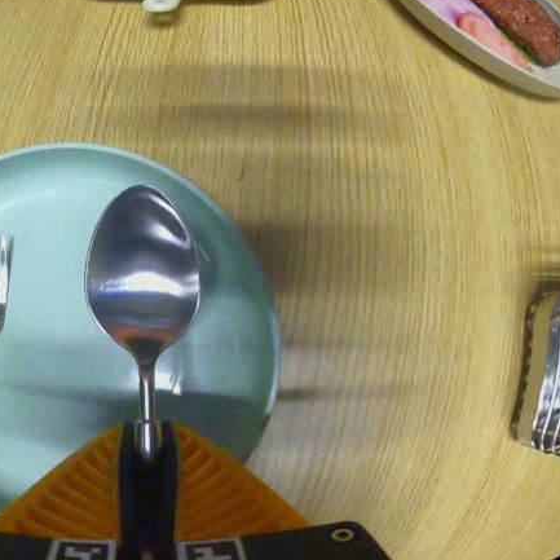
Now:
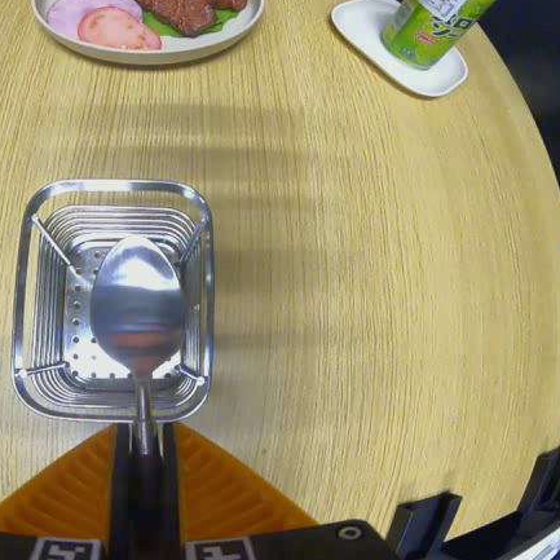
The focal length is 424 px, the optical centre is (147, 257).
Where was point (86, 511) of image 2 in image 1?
on the gripper
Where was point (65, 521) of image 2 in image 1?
on the gripper
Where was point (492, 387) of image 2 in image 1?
out of view
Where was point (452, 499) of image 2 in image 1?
out of view
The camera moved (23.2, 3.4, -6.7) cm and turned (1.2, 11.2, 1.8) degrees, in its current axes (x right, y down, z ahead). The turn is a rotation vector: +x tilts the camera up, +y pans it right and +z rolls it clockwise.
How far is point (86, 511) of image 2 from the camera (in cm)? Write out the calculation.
Same point in image 1: it moves with the camera, so can't triangulate
Estimated depth ≈ 8.6 cm
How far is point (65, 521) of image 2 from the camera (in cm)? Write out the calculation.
Same point in image 1: it moves with the camera, so can't triangulate
Estimated depth ≈ 8.1 cm
